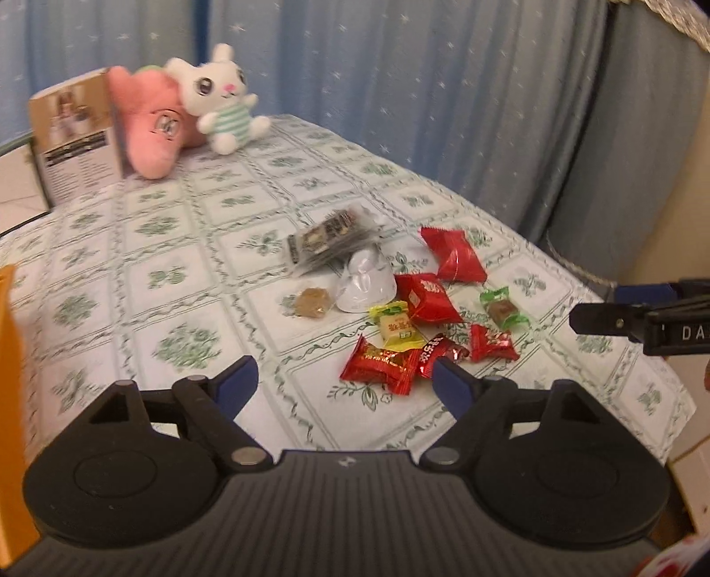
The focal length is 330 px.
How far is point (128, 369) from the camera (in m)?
0.199
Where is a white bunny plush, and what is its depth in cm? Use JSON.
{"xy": [213, 88], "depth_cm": 40.7}
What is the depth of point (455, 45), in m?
0.722
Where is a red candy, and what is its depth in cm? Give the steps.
Location: (422, 291)
Endpoints: (409, 309), (444, 289)
Apparent span = √((444 - 409)² + (309 - 289)²) = 40 px
Actual span ≈ 3.1 cm
Distance = focal length · actual span / apparent span = 330 · 3.1 / 40 = 25.6 cm
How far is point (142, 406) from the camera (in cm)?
7.2
